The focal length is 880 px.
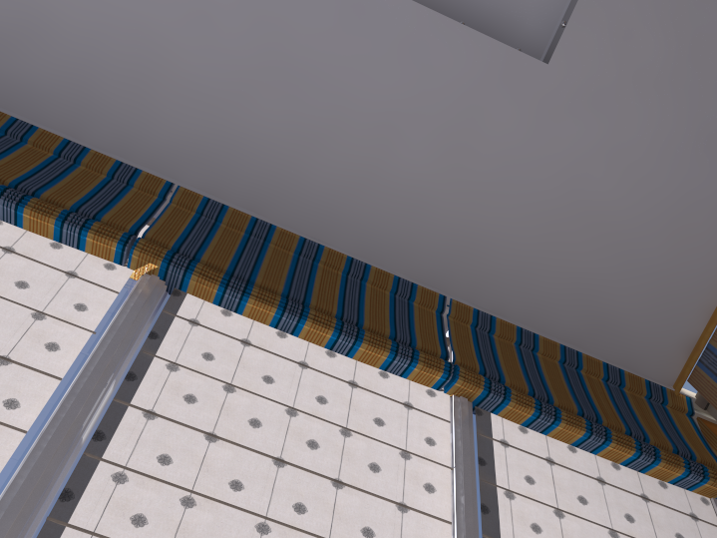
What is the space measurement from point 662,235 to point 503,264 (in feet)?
2.90

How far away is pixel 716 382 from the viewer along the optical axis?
4.58m

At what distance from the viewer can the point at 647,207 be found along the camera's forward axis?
4715 millimetres

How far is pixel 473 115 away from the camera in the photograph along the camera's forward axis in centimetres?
458

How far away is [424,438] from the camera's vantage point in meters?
3.76

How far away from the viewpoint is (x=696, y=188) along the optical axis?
15.4 feet

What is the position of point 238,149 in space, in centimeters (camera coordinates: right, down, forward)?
(-61, -62, 461)

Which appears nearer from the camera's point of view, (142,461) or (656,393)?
(142,461)

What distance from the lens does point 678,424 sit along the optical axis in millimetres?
4662

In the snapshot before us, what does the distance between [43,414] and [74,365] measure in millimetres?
605

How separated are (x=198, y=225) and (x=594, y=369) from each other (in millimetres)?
2248

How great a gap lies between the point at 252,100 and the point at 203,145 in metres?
0.34

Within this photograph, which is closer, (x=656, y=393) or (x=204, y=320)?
(x=204, y=320)

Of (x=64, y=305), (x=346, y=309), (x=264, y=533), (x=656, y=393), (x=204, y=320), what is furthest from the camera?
(x=656, y=393)

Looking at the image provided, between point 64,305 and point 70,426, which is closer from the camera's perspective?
point 70,426

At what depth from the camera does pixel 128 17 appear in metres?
4.44

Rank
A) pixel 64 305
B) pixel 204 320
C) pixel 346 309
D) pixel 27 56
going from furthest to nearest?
pixel 27 56, pixel 346 309, pixel 204 320, pixel 64 305

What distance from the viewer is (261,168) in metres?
4.63

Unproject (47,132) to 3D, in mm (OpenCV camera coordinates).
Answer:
(-1549, -680, 4505)

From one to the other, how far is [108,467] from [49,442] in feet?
0.67

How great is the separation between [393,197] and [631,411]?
5.52ft

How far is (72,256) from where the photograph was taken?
12.7 feet

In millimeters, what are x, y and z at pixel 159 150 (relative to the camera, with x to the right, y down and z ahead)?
(-1020, -607, 4603)
